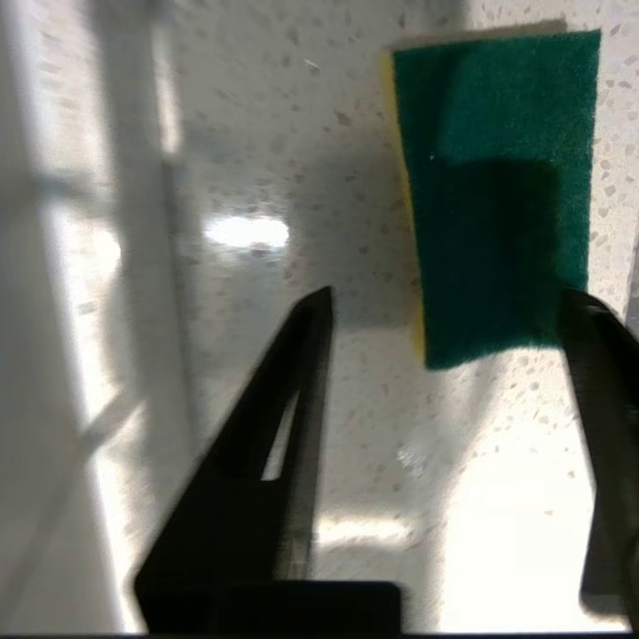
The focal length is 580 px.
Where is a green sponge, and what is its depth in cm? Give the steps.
Location: (494, 96)
Opposite edges: (490, 40), (532, 346)
Span in pixels = √((532 - 490)² + (346 - 40)²) = 309 px
Physical span ≈ 9.0 cm
Depth = focal length · physical span / span in pixels = 580 · 9.0 / 309 = 16.9 cm
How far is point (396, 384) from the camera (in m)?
0.204
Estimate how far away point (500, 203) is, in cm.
16.8
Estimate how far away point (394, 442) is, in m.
0.212
